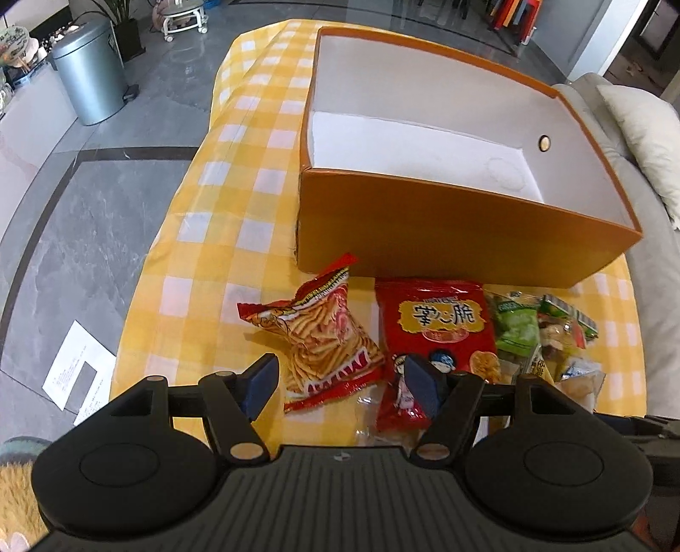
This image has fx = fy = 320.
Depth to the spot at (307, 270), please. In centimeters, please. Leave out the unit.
24.9
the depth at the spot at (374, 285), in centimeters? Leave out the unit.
25.5
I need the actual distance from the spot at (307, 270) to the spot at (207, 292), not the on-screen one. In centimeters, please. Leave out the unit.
8.2
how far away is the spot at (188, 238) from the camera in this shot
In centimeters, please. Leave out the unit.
24.9
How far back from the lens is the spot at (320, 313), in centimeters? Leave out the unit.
18.5
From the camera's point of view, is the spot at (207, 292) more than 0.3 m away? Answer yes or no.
no
